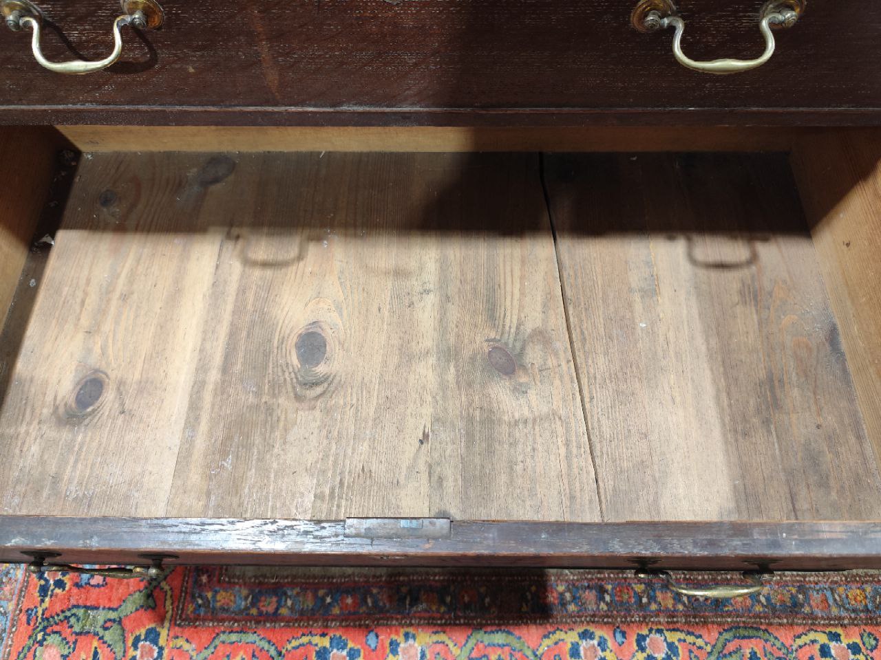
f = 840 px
Would you say the point at <361, 480> sits under 90 cm away from the camera? Answer: yes
Estimate depth: the brass hardware at <103, 572>. Answer: 63.9 cm
Estimate the distance from the camera to the point at <534, 183>. Answer: 74.1 cm
Range to the point at <616, 356>? Answer: 65.8 cm
What's the camera depth reading for the point at <142, 289>? Answer: 69.3 cm
Estimate, in the real 3D scene, the distance from the point at <534, 183> to the brass hardware at <103, 572>. Answer: 47.5 cm
